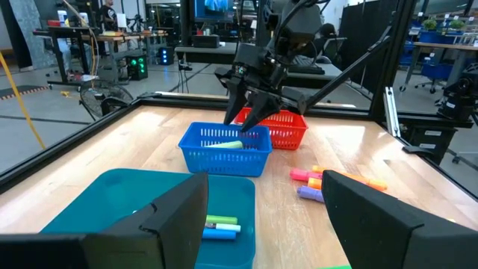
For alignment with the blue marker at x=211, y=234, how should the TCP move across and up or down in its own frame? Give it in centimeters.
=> You'd move 4.6 centimeters left and 15.3 centimeters down.
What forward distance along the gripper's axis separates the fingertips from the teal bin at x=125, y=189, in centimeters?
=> Something like 17.5 centimeters.
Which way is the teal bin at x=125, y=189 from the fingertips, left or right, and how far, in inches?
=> Probably 6.4 inches left.
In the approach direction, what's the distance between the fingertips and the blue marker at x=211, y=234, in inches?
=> Roughly 5.3 inches.
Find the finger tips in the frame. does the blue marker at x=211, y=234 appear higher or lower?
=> The blue marker at x=211, y=234 is lower in the frame.
